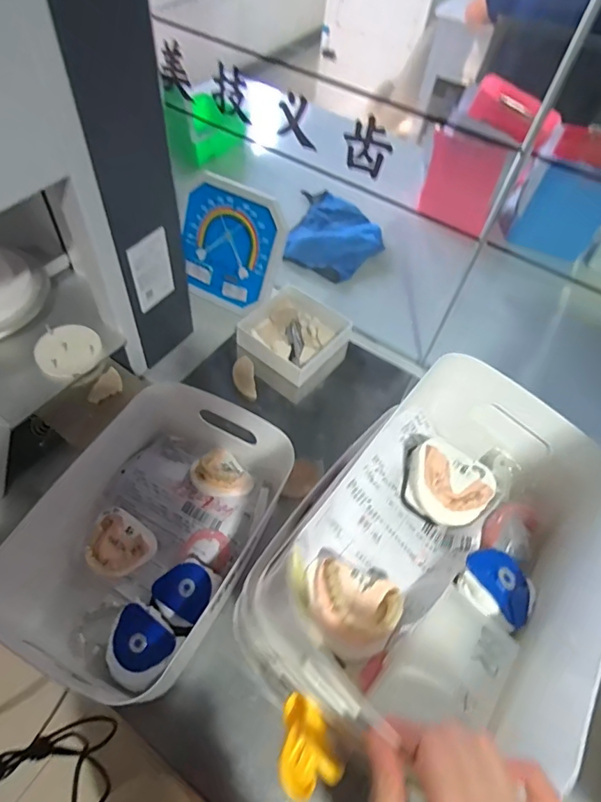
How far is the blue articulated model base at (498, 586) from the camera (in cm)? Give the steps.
Edge pixels: (466, 559), (530, 611)
Real span ≈ 7.1 cm
Span in the image = √((530 - 466)² + (611 - 559)²) = 82 px
Focal length ≈ 480 px
Depth = focal length · real span / span in the image = 480 · 7.1 / 82 = 41.6 cm
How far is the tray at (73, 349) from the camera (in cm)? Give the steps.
Edge pixels: (33, 354), (104, 354)
Real span ≈ 8.9 cm
Span in the image = 104 - 33 = 71 px
Depth = focal length · real span / span in the image = 480 · 8.9 / 71 = 60.2 cm
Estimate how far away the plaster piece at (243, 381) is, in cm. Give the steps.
Edge pixels: (245, 355), (250, 401)
Real span ≈ 7.0 cm
Span in the image = √((250 - 245)² + (401 - 355)²) = 46 px
Depth = focal length · real span / span in the image = 480 · 7.0 / 46 = 73.0 cm
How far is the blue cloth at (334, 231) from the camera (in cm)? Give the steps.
Edge pixels: (303, 215), (381, 252)
Real span ≈ 16.3 cm
Span in the image = √((381 - 303)² + (252 - 215)²) = 86 px
Depth = focal length · real span / span in the image = 480 · 16.3 / 86 = 91.0 cm
